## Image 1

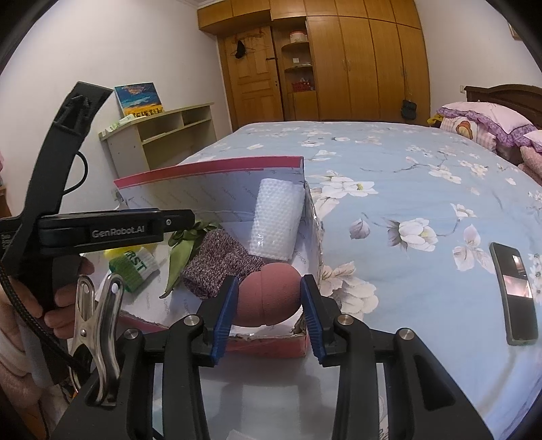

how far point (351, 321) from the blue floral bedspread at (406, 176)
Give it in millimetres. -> ~412mm
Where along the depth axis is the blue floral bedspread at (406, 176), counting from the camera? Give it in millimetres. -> ~365mm
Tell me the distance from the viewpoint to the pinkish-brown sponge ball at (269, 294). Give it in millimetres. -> ~113mm
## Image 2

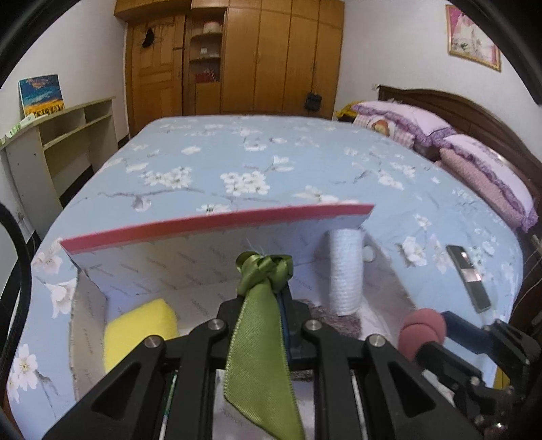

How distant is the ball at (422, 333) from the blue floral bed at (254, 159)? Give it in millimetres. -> ~474mm
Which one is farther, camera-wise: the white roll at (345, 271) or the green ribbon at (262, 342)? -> the white roll
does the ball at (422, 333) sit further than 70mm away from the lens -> yes
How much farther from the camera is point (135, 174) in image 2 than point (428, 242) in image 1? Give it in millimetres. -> 198mm
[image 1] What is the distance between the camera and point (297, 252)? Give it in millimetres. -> ~219mm
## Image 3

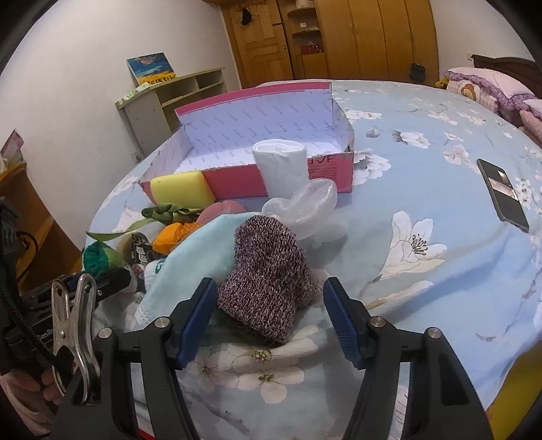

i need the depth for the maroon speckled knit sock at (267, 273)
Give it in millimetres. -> ~114mm
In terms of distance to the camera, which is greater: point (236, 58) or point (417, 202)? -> point (236, 58)
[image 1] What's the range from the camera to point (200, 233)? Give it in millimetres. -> ~222mm
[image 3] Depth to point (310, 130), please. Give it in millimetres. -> ~324mm
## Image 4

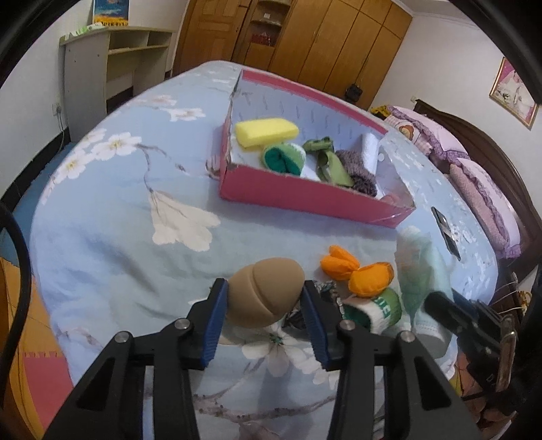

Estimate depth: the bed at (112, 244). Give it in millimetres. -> ~130mm
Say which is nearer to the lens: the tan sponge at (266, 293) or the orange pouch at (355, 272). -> the tan sponge
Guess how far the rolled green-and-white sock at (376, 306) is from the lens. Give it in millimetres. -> ~135mm
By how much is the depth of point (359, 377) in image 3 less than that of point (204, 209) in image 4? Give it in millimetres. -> 84mm
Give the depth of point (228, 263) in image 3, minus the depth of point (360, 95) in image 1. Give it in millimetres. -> -1959mm
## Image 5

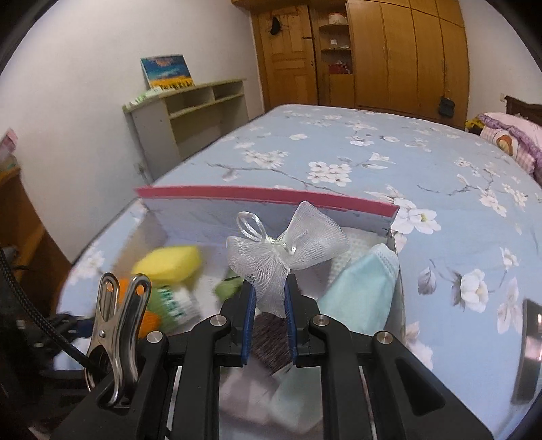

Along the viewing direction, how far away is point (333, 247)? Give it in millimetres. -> ~129mm
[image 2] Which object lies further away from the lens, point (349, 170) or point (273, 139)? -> point (273, 139)
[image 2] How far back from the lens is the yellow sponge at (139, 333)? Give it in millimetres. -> ~114mm
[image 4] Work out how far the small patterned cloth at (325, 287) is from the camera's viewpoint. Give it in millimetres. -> ~136mm
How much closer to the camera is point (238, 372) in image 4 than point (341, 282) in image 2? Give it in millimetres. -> 64mm
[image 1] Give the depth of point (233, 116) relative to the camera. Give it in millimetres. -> ~3131mm
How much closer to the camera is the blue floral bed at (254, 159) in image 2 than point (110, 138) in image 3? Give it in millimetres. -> 589mm
